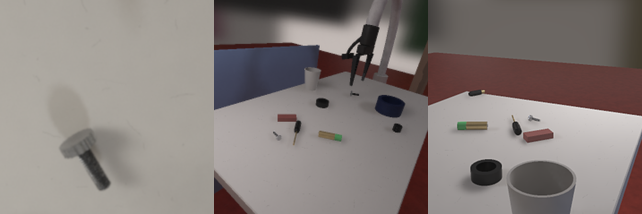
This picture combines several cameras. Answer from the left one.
Q: How far is the bolt near 87,158 from me, looking through this camera?
A: Approx. 14.5 cm.
Q: The bolt near 87,158 to the spot at 178,164, how far?
A: Approx. 6.6 cm.
Q: How much distance lies between the spot at 164,134 and the spot at 94,203, point to point?
A: Approx. 7.1 cm.
Q: Depth of the spot at 128,77 from the viewer?
A: Approx. 15.3 cm.
Q: farther from camera: the spot at 34,54 or the spot at 178,164?
A: The spot at 178,164.
